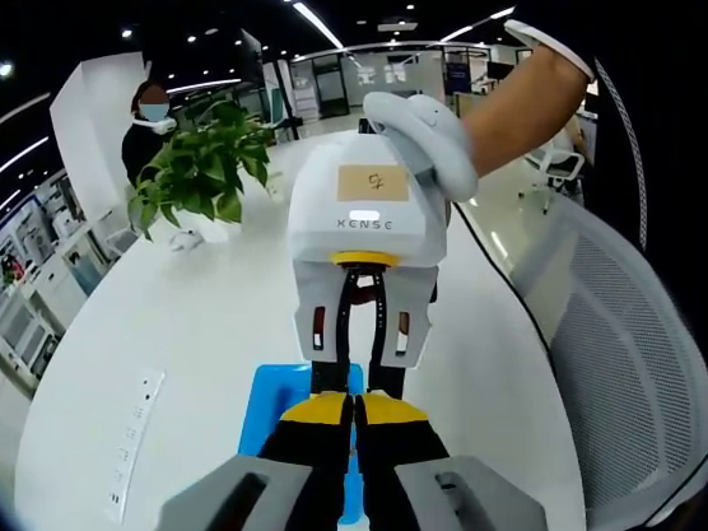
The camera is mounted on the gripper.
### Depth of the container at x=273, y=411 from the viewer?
27.4 cm or so.

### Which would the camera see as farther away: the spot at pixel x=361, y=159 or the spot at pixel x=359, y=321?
It would be the spot at pixel x=359, y=321.

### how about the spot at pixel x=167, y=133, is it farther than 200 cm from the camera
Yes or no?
No

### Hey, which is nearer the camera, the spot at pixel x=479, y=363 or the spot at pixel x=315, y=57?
The nearer one is the spot at pixel x=479, y=363.

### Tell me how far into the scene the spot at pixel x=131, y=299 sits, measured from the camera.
The camera is 51.6 cm from the spot at pixel x=131, y=299.

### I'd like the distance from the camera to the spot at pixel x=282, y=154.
Around 132.4 cm.

